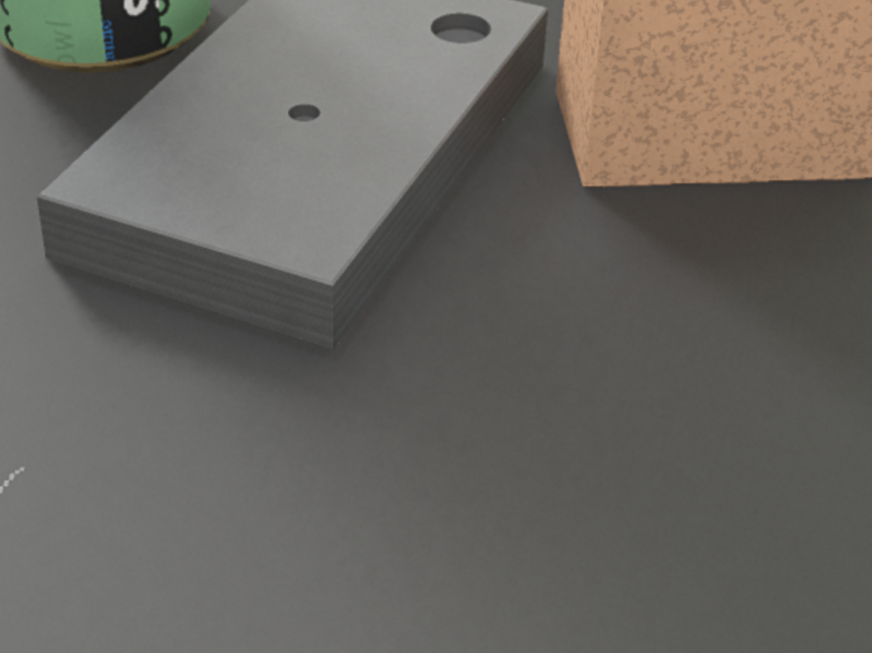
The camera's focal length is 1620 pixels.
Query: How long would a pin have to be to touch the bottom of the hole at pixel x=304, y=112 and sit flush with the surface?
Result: 0.3 centimetres.
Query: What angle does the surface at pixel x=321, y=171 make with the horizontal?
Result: 0 degrees.
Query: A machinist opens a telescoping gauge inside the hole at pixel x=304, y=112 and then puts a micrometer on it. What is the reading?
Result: 0.7 centimetres.
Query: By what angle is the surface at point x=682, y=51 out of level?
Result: 90 degrees.
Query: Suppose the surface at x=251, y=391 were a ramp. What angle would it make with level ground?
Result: 0 degrees.
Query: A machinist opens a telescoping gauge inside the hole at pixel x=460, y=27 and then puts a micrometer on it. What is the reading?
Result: 1.3 centimetres.
